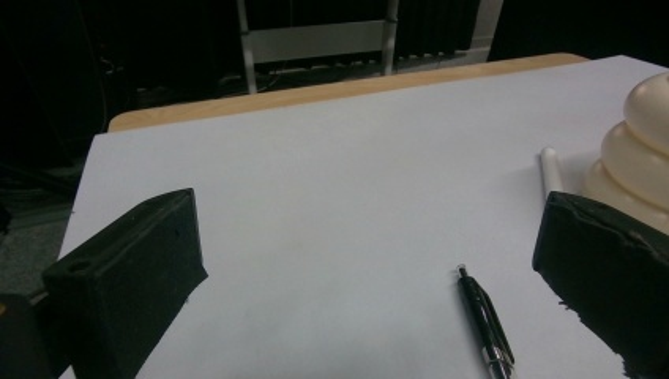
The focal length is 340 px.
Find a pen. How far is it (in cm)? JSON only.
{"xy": [486, 326], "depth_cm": 18.1}
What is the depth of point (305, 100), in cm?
46.3
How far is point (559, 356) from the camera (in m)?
0.18
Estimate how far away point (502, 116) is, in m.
0.40
